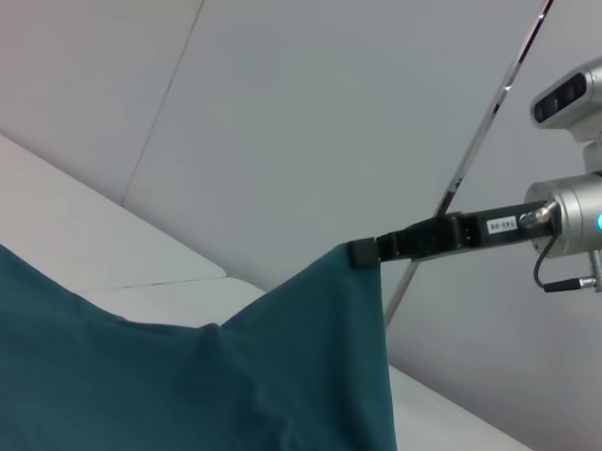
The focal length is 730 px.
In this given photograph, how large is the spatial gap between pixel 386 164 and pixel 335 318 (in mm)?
359

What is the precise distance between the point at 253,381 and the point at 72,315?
0.474ft

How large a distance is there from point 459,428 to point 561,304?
0.559ft

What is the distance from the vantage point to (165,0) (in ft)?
3.043

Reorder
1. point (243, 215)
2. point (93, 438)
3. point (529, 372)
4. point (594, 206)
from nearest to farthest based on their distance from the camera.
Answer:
point (93, 438) < point (594, 206) < point (529, 372) < point (243, 215)

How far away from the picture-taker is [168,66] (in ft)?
3.046

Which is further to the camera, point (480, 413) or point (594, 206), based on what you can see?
point (480, 413)

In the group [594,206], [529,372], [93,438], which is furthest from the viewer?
[529,372]

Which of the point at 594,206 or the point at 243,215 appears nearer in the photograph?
the point at 594,206

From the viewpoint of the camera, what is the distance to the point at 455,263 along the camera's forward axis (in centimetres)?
80.6

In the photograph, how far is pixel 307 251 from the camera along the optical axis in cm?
86.5

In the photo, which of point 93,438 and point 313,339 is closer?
point 93,438

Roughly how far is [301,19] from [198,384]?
1.663 ft

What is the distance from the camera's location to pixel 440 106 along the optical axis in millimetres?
808

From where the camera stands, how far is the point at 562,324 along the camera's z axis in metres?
0.769

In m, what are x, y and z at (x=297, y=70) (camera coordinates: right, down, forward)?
(-0.004, -0.182, 0.866)

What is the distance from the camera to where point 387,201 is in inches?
32.72

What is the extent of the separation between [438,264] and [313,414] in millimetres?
364

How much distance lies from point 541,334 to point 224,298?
13.06 inches

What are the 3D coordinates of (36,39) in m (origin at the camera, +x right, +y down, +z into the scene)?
(-0.360, -0.254, 1.001)

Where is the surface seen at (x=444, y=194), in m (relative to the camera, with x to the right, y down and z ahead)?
(0.156, -0.033, 0.811)

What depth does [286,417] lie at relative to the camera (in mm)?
478

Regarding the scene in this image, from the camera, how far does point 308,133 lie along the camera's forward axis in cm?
86.3
